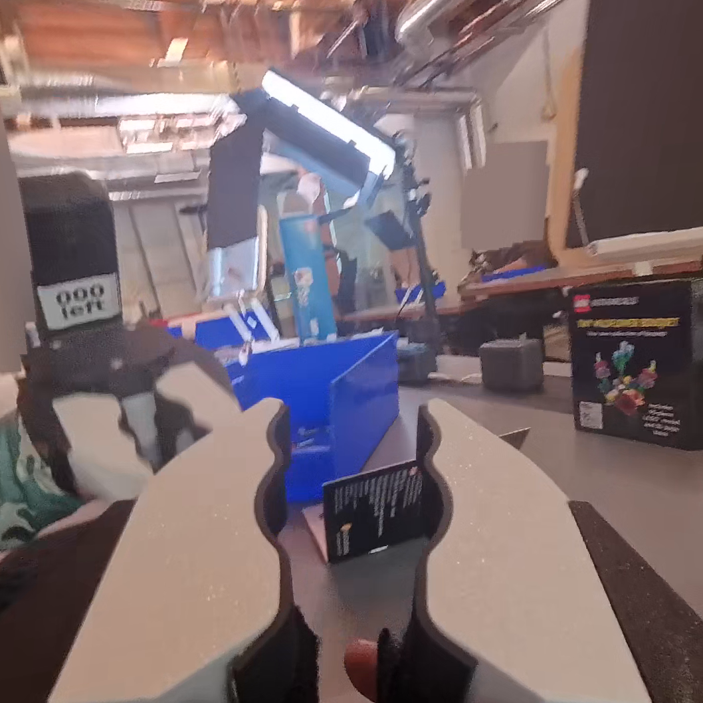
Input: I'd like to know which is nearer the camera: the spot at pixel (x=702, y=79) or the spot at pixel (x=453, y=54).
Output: the spot at pixel (x=702, y=79)
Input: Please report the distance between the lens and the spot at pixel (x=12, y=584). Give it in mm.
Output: 345 mm
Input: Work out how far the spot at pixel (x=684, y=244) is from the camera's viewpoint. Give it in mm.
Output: 490 mm
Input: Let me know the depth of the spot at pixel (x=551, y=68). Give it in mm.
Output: 5483 mm
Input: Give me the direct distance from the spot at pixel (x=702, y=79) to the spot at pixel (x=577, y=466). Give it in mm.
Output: 354 mm
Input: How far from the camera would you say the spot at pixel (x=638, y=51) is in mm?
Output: 561 mm
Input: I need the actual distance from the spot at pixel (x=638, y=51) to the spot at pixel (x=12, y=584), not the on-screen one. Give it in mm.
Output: 701 mm
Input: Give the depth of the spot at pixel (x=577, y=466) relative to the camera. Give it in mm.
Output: 422 mm
